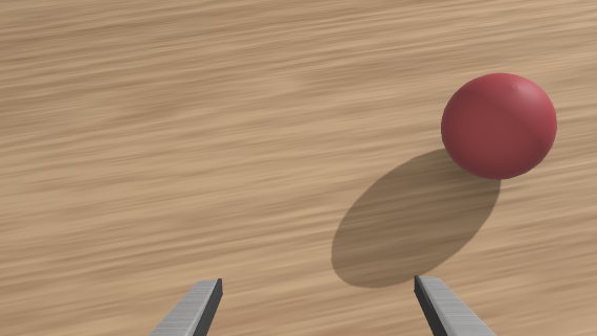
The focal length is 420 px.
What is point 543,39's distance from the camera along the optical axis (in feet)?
0.715

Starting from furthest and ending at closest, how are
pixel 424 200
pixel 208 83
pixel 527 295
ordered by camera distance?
pixel 208 83, pixel 424 200, pixel 527 295

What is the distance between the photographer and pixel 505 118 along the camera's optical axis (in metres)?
0.137

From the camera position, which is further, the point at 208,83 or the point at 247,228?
the point at 208,83

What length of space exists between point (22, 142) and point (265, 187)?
11.3 cm

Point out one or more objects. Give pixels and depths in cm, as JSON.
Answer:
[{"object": "ball", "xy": [499, 126], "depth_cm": 13.7}]

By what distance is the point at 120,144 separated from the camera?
7.35 inches

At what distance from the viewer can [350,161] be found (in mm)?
175

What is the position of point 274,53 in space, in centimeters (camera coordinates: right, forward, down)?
(-1.2, 22.1, -6.0)

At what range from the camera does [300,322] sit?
5.34 inches

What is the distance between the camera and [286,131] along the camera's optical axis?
0.613ft

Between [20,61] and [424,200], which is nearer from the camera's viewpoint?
[424,200]

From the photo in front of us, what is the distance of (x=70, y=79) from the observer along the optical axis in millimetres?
216

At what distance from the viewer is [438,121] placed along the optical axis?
0.609 ft

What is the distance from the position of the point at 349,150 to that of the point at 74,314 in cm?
11.7

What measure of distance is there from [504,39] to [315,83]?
106 mm

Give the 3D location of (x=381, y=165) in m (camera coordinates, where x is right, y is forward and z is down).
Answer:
(0.034, 0.172, -0.001)

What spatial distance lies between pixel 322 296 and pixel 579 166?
11.8 centimetres
